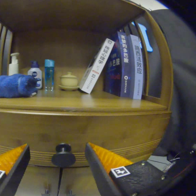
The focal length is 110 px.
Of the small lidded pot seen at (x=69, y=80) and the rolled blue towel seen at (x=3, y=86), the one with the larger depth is the small lidded pot.
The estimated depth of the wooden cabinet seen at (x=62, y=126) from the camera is 161 millimetres.
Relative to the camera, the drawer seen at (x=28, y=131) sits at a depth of 144 millimetres.
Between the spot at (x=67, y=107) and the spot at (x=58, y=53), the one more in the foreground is the spot at (x=67, y=107).
